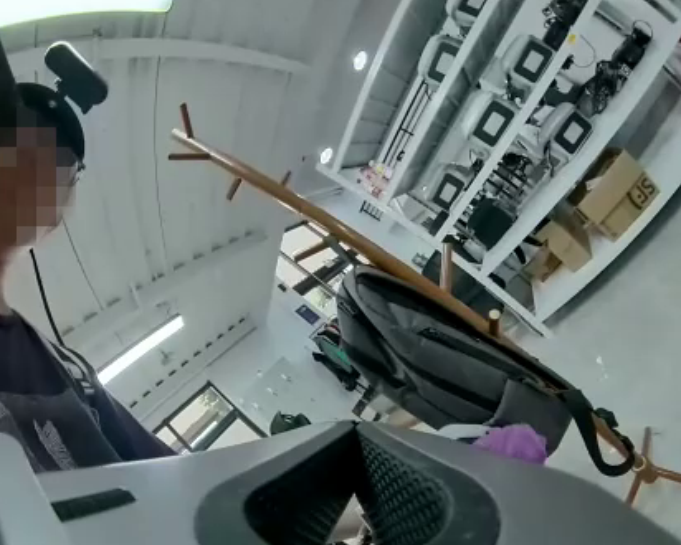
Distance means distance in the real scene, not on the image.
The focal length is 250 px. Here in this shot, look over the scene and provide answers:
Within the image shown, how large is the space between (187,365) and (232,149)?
333.2 centimetres

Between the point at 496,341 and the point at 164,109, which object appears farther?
the point at 164,109

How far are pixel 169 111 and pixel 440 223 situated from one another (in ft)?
6.67

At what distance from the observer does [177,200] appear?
6.600 feet

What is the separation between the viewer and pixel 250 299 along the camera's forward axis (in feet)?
13.92

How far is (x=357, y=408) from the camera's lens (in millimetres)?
4024

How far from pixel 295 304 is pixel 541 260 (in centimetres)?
452.5

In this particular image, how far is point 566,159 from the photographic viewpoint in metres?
1.07

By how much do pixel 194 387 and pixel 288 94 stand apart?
13.996 ft

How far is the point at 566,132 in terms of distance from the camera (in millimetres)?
1022

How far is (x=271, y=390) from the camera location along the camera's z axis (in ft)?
12.81

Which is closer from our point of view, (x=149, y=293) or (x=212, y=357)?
(x=149, y=293)

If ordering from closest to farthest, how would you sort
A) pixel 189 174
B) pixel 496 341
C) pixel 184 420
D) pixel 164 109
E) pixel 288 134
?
pixel 496 341 < pixel 164 109 < pixel 189 174 < pixel 288 134 < pixel 184 420

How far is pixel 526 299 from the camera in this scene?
1.72 metres

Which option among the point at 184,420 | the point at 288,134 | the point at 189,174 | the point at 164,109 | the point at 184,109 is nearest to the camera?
the point at 184,109

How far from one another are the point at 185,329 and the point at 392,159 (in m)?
3.27

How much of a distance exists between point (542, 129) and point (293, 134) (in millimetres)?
2396

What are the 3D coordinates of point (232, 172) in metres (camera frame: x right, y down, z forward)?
(-0.243, -0.228, 0.535)

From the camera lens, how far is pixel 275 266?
12.790 feet

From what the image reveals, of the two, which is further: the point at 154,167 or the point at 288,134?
the point at 288,134

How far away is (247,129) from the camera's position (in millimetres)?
2164

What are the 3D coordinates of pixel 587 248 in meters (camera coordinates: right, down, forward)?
(1.469, -0.197, 1.112)

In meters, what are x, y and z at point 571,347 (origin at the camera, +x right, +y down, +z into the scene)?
(1.359, 0.404, 1.082)
